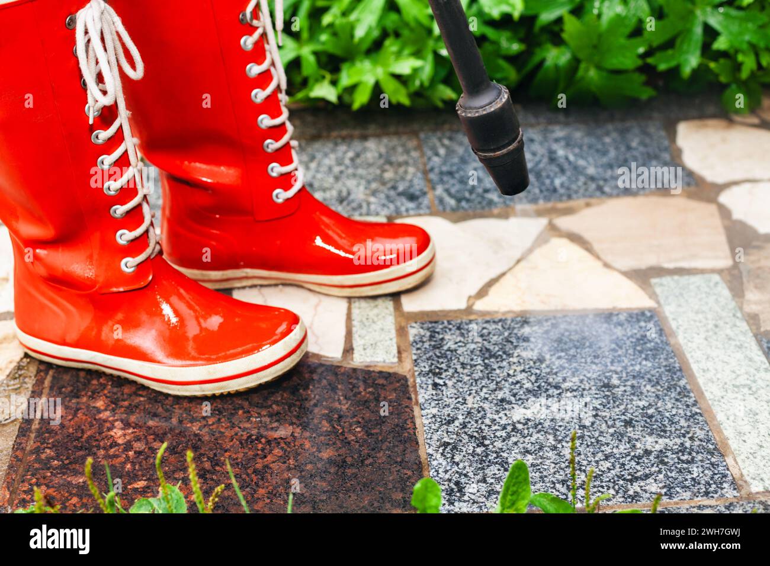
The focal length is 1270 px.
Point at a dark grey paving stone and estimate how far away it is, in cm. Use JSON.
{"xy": [574, 394], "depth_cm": 123.4}
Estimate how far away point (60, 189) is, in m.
1.153
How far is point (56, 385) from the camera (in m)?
1.256
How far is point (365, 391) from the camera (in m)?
1.245
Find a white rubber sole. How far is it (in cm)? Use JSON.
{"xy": [180, 373], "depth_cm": 120.9}
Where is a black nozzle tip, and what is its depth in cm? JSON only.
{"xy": [496, 138], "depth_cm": 106.7}
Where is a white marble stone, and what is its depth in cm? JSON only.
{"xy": [562, 283], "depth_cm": 139.2}
